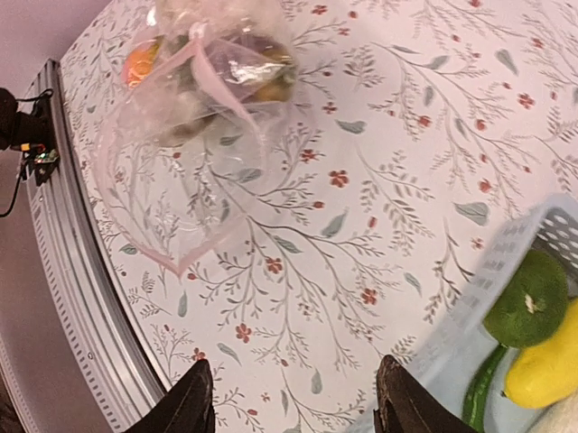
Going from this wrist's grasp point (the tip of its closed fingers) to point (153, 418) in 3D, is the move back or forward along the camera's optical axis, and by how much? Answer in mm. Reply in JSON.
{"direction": "back", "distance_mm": 36}

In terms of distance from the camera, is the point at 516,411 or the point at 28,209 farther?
the point at 28,209

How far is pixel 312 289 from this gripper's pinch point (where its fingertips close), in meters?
0.170

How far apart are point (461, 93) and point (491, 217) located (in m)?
0.116

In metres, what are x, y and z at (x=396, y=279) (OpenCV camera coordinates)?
(0.088, 0.053, 0.242)

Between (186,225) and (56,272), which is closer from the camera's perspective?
(186,225)

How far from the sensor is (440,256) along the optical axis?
233 millimetres

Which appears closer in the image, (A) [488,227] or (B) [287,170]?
(A) [488,227]

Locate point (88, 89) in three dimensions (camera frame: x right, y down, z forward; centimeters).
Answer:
(-33.1, -20.5, 40.1)

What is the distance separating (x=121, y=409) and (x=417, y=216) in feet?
1.416

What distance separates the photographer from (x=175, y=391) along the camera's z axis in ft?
0.230

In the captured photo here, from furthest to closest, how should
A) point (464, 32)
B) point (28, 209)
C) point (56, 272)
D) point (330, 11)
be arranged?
point (28, 209) → point (56, 272) → point (330, 11) → point (464, 32)

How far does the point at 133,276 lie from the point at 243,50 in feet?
0.909

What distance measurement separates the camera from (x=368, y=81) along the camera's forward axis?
0.265 m

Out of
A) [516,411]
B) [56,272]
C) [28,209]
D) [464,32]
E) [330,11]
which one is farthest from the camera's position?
[28,209]

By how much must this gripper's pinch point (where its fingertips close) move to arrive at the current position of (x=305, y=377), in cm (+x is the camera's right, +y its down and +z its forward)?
(1.3, 9.6, 16.2)

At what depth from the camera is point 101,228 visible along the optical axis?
0.349 metres

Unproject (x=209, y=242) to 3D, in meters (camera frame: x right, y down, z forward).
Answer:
(-0.078, 0.026, 0.293)

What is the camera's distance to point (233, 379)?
275 mm

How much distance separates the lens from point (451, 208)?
0.234 metres

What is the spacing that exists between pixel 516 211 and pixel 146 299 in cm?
38.3

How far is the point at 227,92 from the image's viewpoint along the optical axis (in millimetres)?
178

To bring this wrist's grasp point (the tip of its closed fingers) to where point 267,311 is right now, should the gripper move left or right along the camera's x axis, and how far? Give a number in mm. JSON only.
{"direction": "left", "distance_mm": 22}

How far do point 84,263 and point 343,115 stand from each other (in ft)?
1.240

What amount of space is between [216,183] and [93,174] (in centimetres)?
21.1

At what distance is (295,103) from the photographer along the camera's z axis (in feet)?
0.935

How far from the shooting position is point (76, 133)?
0.395 metres
